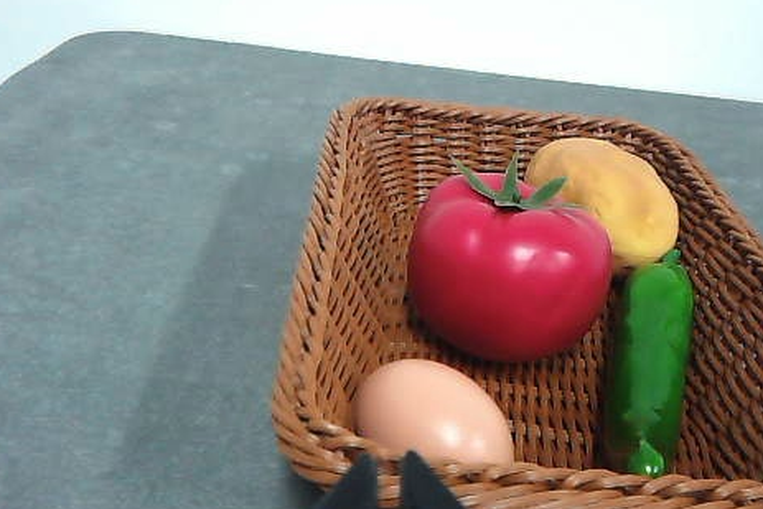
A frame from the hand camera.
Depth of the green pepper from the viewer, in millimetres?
About 292 millimeters
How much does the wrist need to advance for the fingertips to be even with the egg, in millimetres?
About 105 millimeters
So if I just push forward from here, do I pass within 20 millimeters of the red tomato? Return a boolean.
False
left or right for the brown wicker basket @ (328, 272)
Left
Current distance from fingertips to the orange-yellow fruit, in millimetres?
About 266 millimeters
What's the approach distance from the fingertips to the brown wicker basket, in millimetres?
About 152 millimeters
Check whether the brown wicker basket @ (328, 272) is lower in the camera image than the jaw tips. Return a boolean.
False
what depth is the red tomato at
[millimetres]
About 284 millimeters
